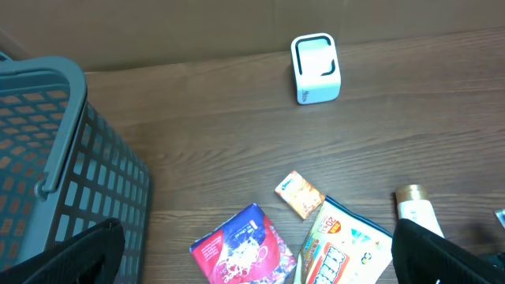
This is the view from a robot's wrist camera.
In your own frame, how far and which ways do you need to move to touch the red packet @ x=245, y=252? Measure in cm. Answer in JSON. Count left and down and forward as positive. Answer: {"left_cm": 1.3, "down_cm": 25.8, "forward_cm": 21.2}
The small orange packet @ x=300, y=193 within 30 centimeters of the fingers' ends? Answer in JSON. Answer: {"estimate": false}
